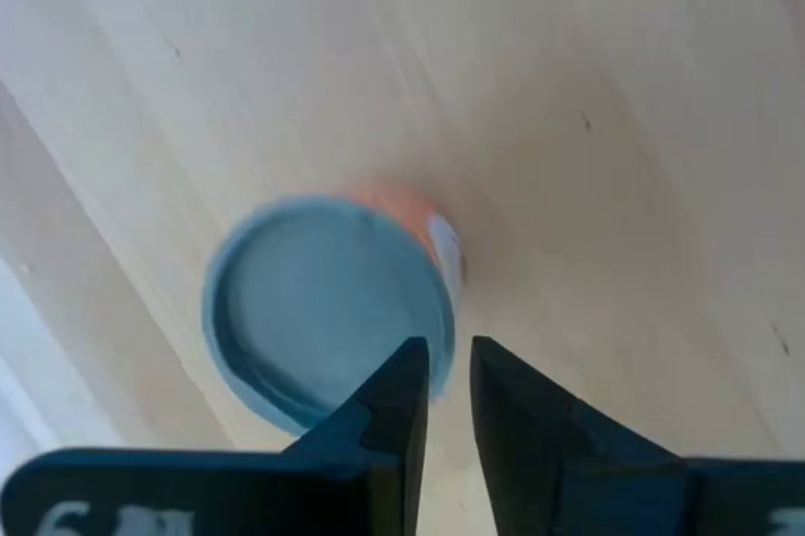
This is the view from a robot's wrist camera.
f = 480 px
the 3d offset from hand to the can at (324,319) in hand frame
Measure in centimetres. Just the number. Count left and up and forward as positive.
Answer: (+3.0, +0.2, +1.6)
